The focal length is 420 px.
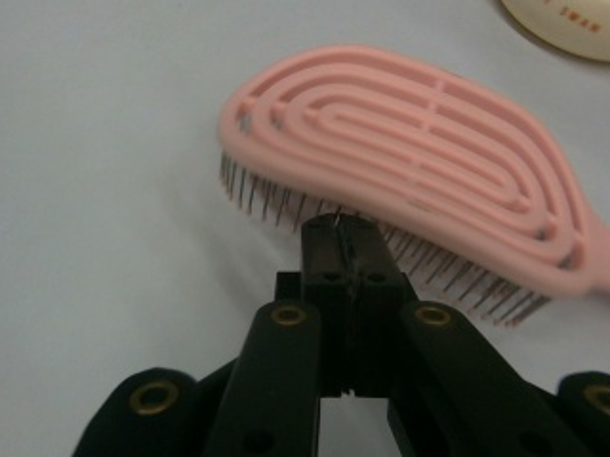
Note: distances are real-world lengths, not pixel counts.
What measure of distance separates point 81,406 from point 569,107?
0.703 ft

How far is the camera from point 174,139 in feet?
0.49

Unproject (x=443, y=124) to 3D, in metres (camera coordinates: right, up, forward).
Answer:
(0.040, 0.030, 0.121)

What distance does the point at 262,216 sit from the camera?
5.48 inches

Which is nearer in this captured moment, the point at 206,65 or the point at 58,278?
the point at 58,278

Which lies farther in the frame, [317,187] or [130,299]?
[130,299]

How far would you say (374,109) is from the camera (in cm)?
12.3

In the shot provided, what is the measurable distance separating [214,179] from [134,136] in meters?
0.03

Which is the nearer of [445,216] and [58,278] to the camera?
[445,216]

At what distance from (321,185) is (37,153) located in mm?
105

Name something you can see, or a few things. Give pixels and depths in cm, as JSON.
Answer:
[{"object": "brush", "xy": [406, 158], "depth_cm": 10.9}]

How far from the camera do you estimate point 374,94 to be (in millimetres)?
124

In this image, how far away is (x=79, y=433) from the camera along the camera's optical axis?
10.5 centimetres

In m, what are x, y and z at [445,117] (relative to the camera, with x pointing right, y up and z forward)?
(0.042, 0.033, 0.124)

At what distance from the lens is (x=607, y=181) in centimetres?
16.6

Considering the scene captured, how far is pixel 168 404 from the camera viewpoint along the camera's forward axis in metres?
0.06

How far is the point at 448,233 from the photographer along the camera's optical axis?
0.10 meters

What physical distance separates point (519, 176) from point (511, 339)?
0.05m
